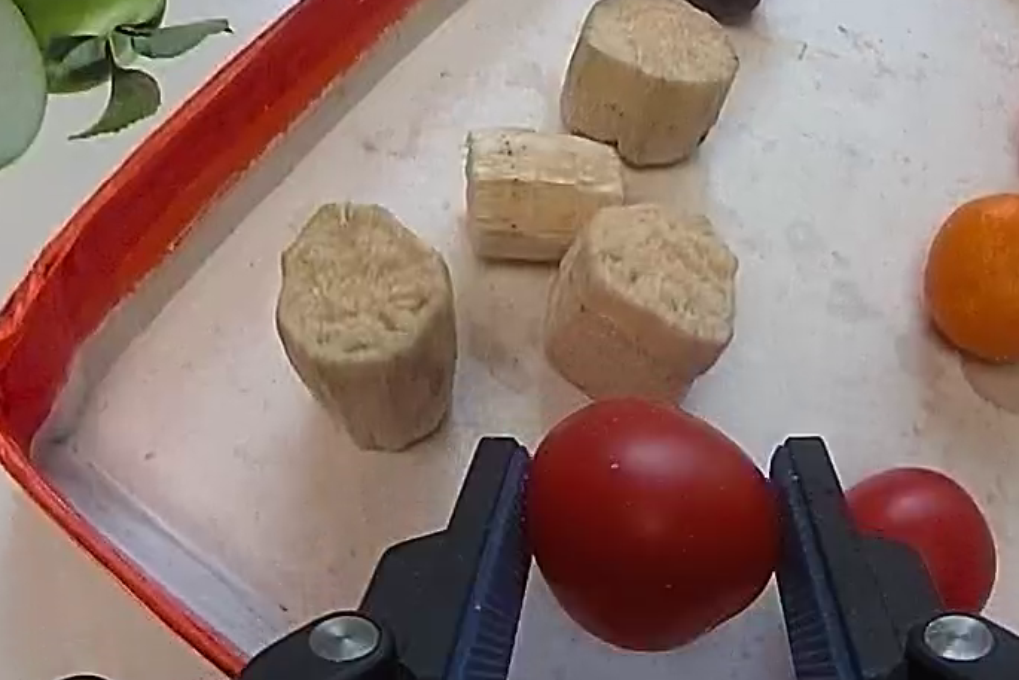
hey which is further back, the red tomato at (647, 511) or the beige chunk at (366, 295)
The beige chunk.
